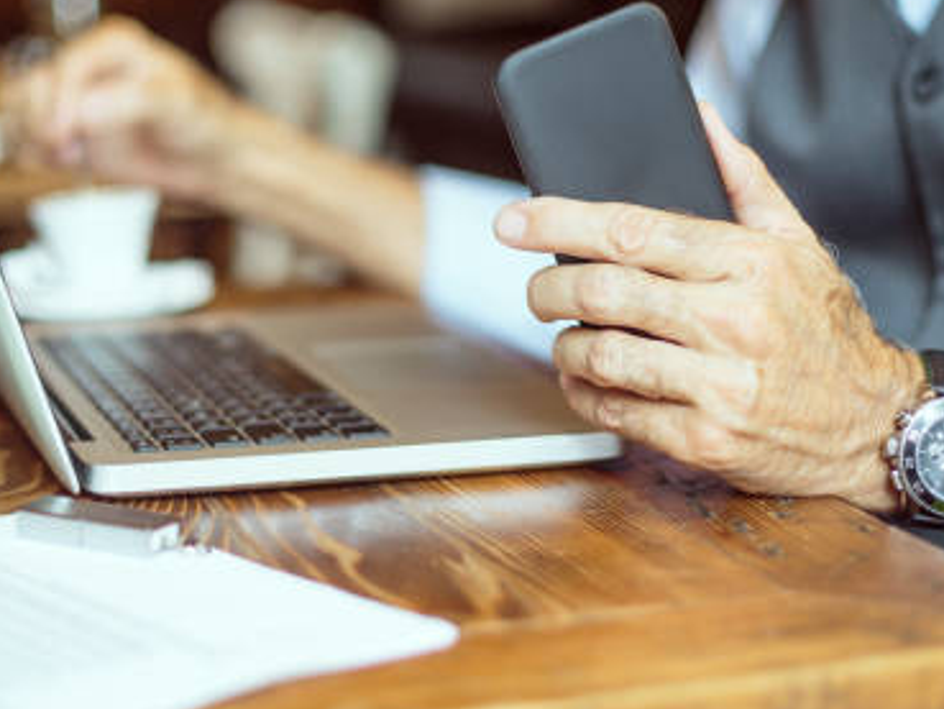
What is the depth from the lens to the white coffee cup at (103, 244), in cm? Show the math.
Edges: (30, 218), (156, 218)
Real size across the view ≈ 9.0 cm
Size in pixels = 156 − 30 = 126 px
Focal length ≈ 1530 px
Distance from the camera = focal length × real size ÷ size in pixels = 1530 × 9.0 ÷ 126 = 109.3 cm
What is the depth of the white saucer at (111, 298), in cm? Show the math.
Edges: (5, 282), (215, 291)
Real size across the view ≈ 15.2 cm
Size in pixels = √((215 − 5)² + (291 − 282)²) = 210 px
Distance from the camera = focal length × real size ÷ size in pixels = 1530 × 15.2 ÷ 210 = 110.7 cm
